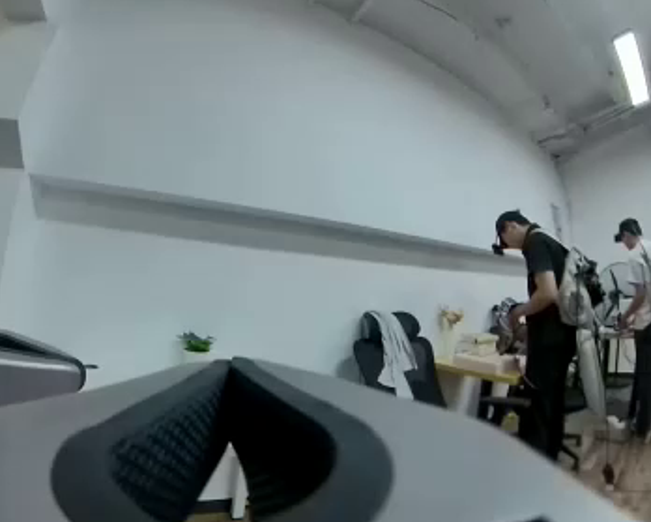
1. Please determine how far apart point (255, 57) and point (253, 221) are. Answer in feet.
3.0
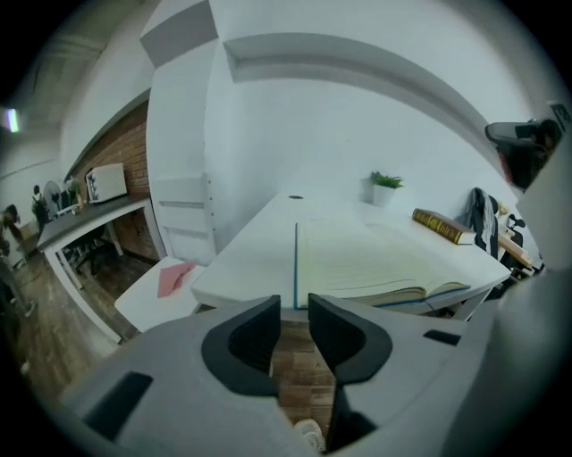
2. Please determine how far apart point (281, 115) and point (210, 186) are. Answer in feet.
1.5
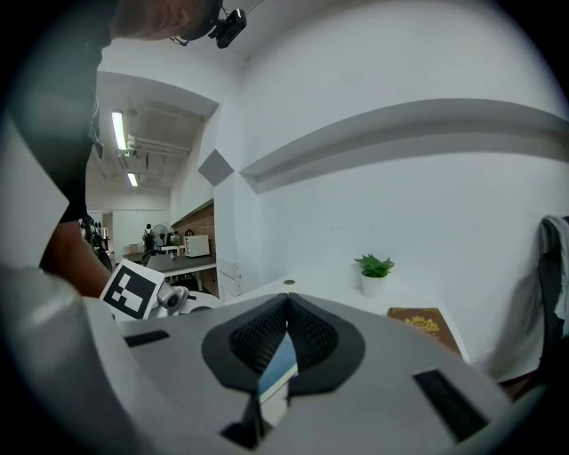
3. Please determine how far apart point (320, 138) and point (223, 127) are. Answer in feet.
2.4
